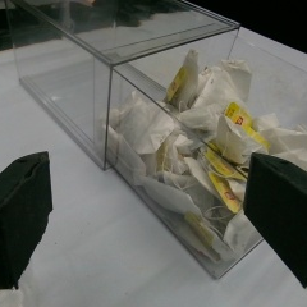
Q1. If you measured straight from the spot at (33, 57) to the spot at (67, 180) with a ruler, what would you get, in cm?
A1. 13.4 centimeters

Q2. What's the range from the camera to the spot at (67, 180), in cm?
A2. 24.6 centimeters

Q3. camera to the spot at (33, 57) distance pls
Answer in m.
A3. 0.272 meters

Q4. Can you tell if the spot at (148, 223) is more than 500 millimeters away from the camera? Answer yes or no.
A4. no

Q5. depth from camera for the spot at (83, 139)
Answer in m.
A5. 0.263 meters

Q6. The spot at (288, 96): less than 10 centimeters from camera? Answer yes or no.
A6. no

